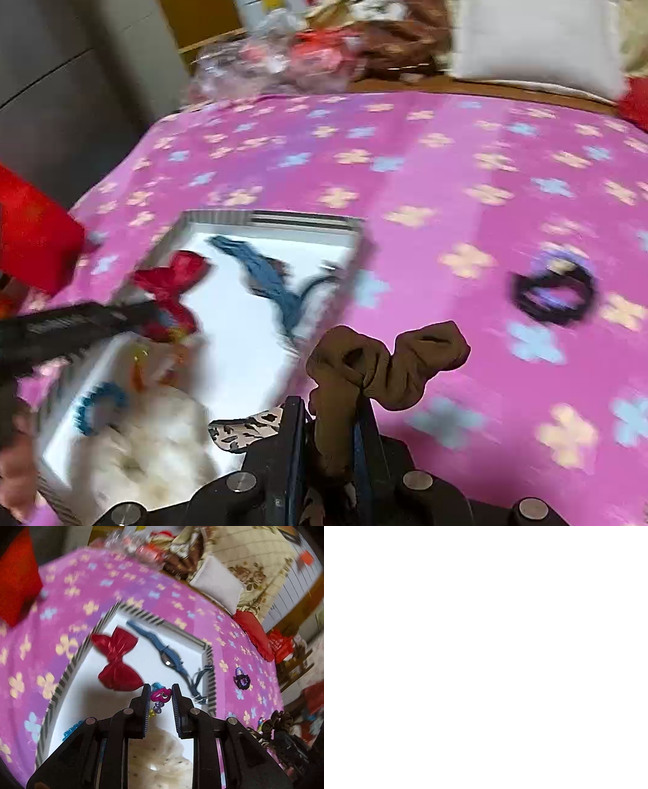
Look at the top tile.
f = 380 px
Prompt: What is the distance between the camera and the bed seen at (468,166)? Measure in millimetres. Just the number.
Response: 415

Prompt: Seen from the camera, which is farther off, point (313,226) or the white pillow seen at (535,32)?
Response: white pillow seen at (535,32)

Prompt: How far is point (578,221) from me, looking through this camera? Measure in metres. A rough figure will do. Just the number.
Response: 0.31

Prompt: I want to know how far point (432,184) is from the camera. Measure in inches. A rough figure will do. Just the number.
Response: 16

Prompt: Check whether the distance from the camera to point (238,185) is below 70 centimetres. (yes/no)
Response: Yes.

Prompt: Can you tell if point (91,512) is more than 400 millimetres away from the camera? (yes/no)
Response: No.

